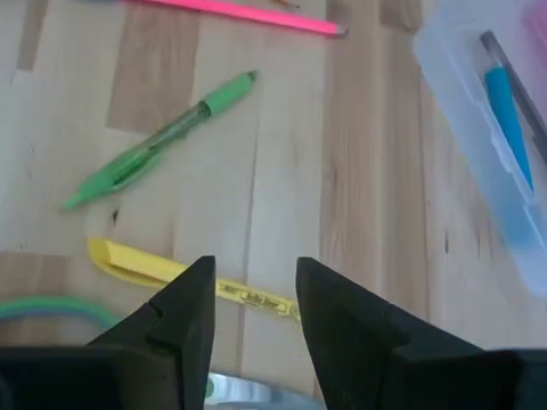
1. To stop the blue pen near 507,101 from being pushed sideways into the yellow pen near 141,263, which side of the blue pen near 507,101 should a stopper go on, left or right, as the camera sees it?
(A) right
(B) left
B
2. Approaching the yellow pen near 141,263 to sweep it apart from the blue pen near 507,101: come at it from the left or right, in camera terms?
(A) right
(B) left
A
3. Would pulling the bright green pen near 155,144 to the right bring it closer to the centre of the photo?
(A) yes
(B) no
A
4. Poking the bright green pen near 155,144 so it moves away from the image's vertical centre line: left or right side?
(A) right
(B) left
A
